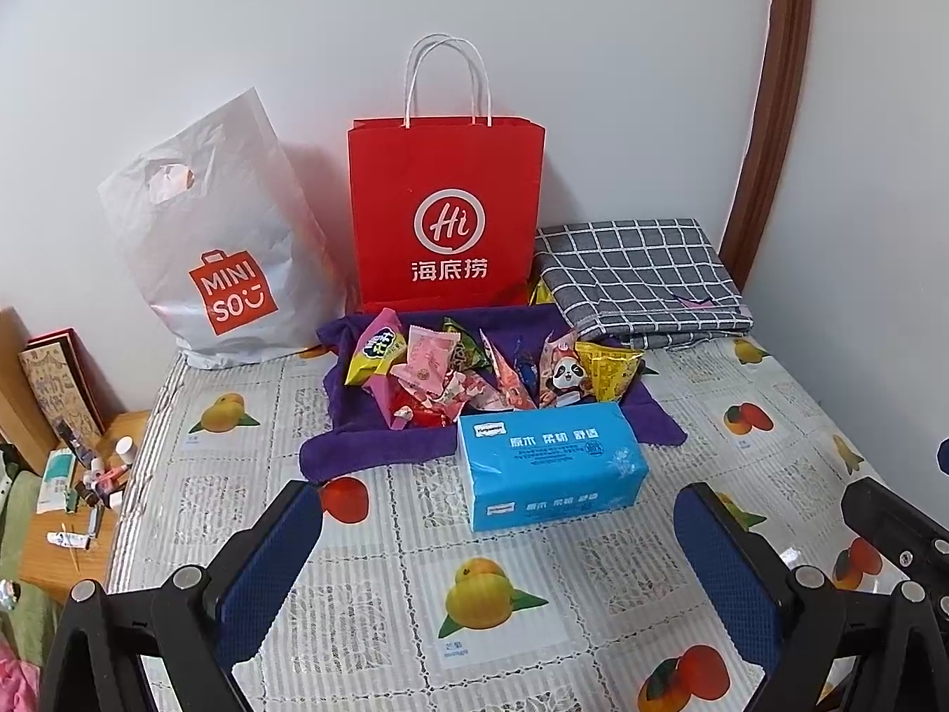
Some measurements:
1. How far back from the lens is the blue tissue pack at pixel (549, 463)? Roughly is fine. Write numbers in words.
three hundred forty-three millimetres
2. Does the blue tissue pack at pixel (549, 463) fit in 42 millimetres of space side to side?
no
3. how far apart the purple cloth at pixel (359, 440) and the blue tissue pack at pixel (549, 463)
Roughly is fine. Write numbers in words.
one hundred seventy-four millimetres
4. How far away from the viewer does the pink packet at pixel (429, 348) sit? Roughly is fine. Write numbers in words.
four hundred twenty-seven millimetres
